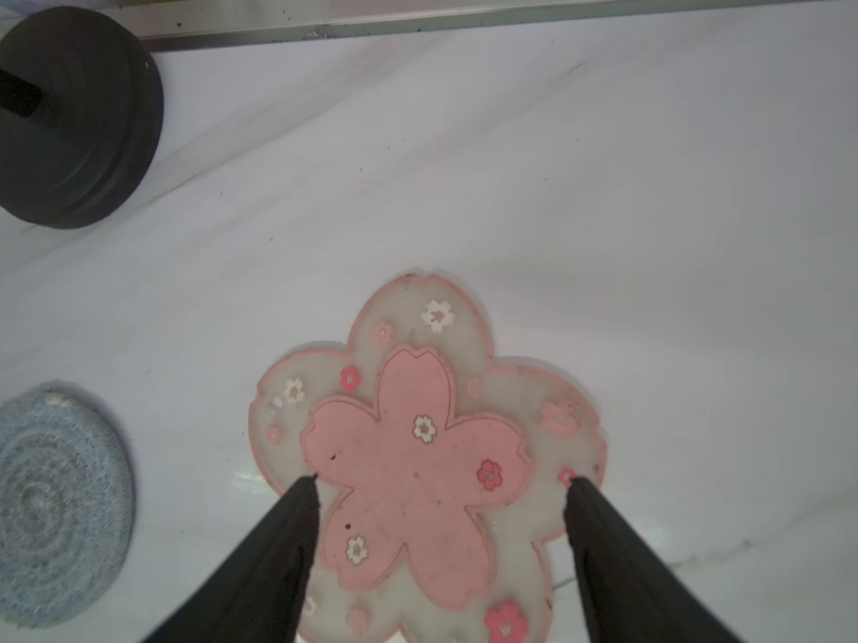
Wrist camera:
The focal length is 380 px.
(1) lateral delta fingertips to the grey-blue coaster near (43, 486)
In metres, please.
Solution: left by 0.198 metres
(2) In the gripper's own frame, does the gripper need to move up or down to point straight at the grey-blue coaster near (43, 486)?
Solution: down
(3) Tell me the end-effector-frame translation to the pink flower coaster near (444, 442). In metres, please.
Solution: right by 0.004 metres, down by 0.040 metres, forward by 0.054 metres
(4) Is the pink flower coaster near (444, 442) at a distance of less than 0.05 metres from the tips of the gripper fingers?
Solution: no
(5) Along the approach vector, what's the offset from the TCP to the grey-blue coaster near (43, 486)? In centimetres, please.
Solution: 6.8 centimetres
